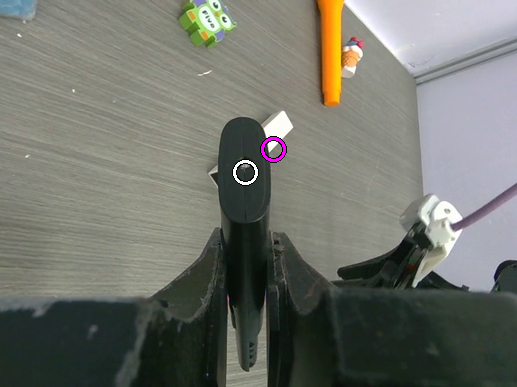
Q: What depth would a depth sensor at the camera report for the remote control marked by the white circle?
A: 9.7 centimetres
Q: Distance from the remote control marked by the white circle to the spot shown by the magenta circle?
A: 39.8 centimetres
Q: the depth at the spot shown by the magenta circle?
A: 49.1 centimetres
